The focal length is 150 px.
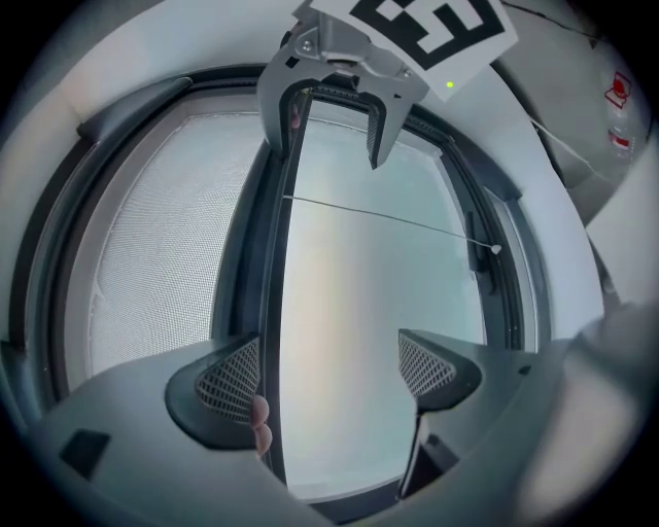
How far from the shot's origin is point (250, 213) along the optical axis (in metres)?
0.10

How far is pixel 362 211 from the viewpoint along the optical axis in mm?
245

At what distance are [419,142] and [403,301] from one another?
45.7 centimetres

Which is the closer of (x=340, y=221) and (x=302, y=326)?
(x=302, y=326)

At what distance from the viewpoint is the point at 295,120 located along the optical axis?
0.13m

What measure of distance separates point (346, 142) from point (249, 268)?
0.36 m

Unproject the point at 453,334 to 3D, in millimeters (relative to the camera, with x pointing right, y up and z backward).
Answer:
(217, -128, -215)

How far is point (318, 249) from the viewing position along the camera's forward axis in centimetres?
20.4

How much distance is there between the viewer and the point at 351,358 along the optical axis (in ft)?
0.55

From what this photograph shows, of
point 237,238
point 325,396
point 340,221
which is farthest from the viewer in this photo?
point 340,221

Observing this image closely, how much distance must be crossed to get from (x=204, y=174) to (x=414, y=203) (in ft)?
1.31

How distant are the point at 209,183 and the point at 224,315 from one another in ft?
0.80

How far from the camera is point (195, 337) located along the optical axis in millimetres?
136

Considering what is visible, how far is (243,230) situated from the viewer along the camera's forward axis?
0.09 m

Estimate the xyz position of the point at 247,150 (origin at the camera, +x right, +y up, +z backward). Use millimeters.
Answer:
(-153, 207, -236)

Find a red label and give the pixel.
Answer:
(617, 92)

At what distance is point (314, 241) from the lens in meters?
0.21
